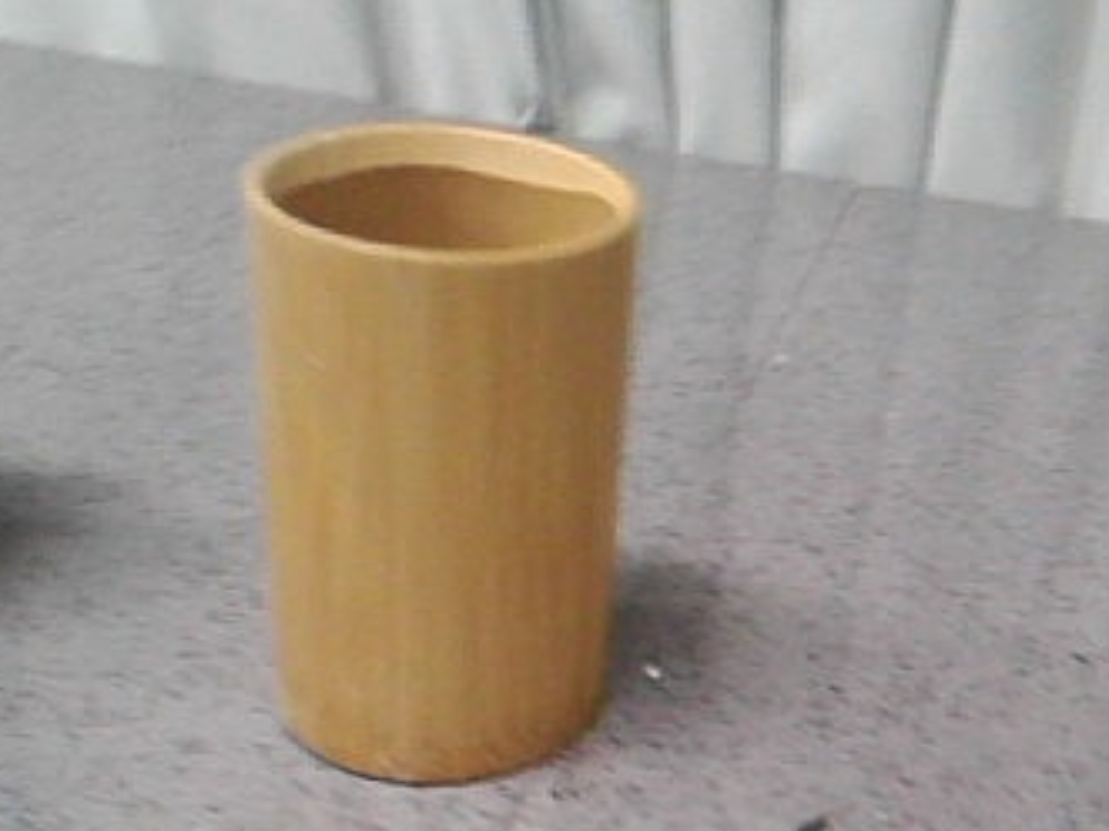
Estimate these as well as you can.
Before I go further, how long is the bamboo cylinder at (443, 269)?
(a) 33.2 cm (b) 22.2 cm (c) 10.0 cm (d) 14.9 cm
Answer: d
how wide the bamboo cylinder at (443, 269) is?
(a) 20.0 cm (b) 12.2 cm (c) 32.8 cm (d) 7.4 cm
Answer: d
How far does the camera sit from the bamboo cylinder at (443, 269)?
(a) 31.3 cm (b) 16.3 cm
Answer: a
